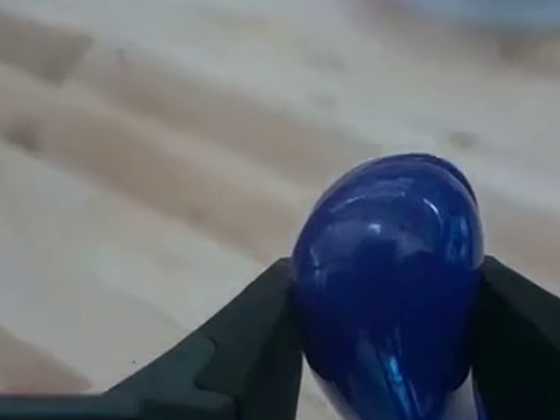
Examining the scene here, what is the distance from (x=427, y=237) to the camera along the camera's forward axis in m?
0.09

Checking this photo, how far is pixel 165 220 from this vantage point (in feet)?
1.00

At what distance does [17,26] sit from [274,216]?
220 millimetres

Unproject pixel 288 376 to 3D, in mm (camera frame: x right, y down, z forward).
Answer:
(2, 25, 86)

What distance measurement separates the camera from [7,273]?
1.039 feet

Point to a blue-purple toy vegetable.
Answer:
(389,256)

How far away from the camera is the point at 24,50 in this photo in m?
0.36

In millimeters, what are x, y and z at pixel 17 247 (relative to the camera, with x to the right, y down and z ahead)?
(-143, 20, 320)

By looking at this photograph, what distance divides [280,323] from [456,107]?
0.793 feet

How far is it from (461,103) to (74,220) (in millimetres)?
220

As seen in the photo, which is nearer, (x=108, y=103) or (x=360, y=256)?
(x=360, y=256)

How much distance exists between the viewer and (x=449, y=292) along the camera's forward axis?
8.8 centimetres

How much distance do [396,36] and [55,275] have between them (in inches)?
8.97

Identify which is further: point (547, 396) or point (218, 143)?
point (218, 143)

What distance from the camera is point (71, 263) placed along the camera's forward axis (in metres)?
0.31

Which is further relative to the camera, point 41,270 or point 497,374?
point 41,270

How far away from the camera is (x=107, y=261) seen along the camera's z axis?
0.31m

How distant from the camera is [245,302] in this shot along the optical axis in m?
0.09
